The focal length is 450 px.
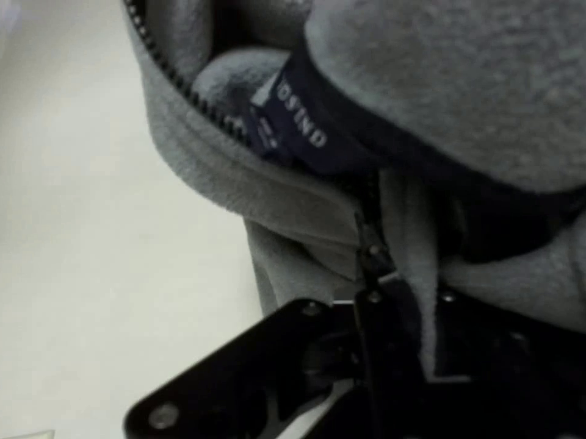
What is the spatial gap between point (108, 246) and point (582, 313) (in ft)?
1.15

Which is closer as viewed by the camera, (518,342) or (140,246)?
(518,342)

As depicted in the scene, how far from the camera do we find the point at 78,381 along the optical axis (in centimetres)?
31.8

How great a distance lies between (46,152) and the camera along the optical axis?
18.56 inches

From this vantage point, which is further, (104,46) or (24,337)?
(104,46)

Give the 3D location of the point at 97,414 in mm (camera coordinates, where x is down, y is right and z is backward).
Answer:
(129, -129, -300)

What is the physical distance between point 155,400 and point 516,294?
8.4 centimetres

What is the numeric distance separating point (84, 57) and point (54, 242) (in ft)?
0.86

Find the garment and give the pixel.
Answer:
(494,91)

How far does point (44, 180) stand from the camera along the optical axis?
44.8 centimetres

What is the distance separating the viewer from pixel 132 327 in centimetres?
32.6

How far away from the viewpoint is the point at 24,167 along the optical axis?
1.545 feet

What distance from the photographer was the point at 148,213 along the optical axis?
0.38 metres

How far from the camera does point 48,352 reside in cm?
33.9

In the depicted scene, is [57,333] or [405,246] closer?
[405,246]

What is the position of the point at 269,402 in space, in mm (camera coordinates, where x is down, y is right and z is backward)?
(42, -5, -103)

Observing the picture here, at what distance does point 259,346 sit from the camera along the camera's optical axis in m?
0.10

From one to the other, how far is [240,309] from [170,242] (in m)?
0.09
